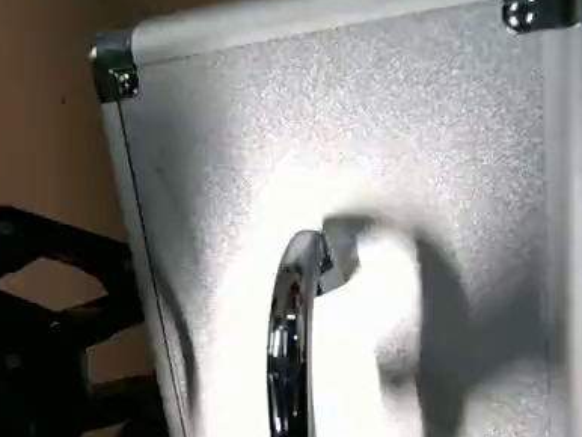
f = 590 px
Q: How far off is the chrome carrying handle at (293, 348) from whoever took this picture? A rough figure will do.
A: about 14 centimeters
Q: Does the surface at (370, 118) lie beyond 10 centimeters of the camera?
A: yep
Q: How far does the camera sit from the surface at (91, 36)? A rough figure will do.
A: about 41 centimeters
